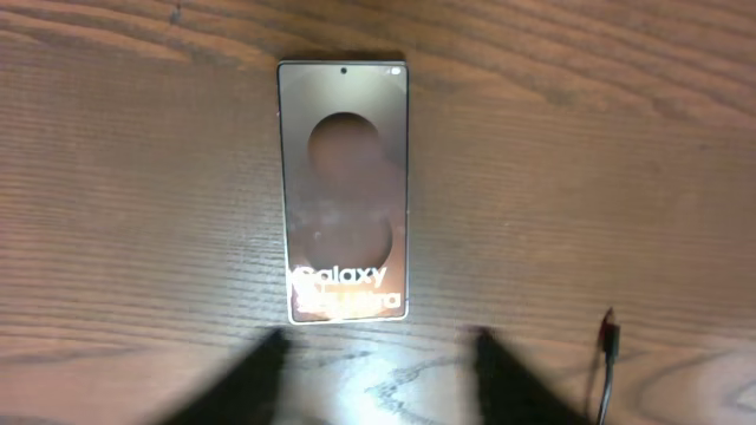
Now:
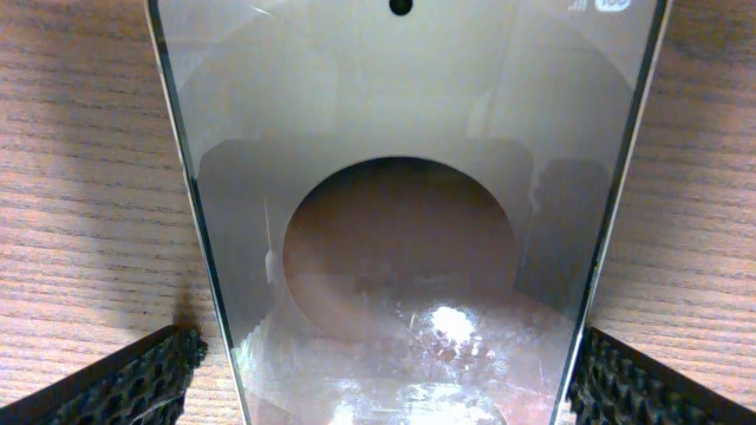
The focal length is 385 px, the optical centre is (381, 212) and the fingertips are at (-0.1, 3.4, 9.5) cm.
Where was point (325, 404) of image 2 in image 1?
[319, 213]
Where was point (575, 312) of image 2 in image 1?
[403, 170]
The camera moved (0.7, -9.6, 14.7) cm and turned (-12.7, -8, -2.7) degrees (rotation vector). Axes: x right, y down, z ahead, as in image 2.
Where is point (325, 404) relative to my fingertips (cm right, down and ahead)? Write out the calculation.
Match in image 1: (319, 213)
Lens distortion: small
With the camera's turn undone = (319, 213) rotated by (12.7, 8, 2.7) degrees = (375, 125)
Parallax in y = 125 - 404 = -279 px
Pixels from centre = 125 - 212 = -87 px
Depth = (focal length * move down - pixels from centre * move ahead) / parallax = (385 * (-9.6) - (-87) * 14.7) / (-279) = (-3696 - (-1278.9)) / (-279) = -2417.1 / (-279) = 8.7 cm
Right of the camera = (x - centre x) * depth / focal length = (325 - 381) * 8.7 / 385 = -1.3 cm
Down from the camera = (y - centre y) * depth / focal length = (404 - 212) * 8.7 / 385 = 4.3 cm
From the fingertips = (right, down, depth) - fingertips = (-1.3, 4.3, 8.7) - (-0.1, 3.4, 9.5) = (-1.2, 0.9, -0.8) cm
Between the fingers? yes
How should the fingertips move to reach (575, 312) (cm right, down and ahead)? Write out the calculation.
Match in image 1: (403, 170)
Lens distortion: small
With the camera's turn undone = (403, 170) rotated by (12.7, 8, 2.7) degrees = (465, 81)
Parallax in y = 81 - 312 = -231 px
Pixels from centre = 81 - 212 = -131 px
Depth = (focal length * move down - pixels from centre * move ahead) / parallax = (385 * (-9.6) - (-131) * 14.7) / (-231) = (-3696 - (-1925.7)) / (-231) = -1770.3 / (-231) = 7.7 cm
Right of the camera = (x - centre x) * depth / focal length = (575 - 381) * 7.7 / 385 = 3.9 cm
Down from the camera = (y - centre y) * depth / focal length = (312 - 212) * 7.7 / 385 = 2.0 cm
From the fingertips = (right, down, depth) - fingertips = (3.9, 2.0, 7.7) - (-0.1, 3.4, 9.5) = (4.0, -1.4, -1.8) cm
Between the fingers? no
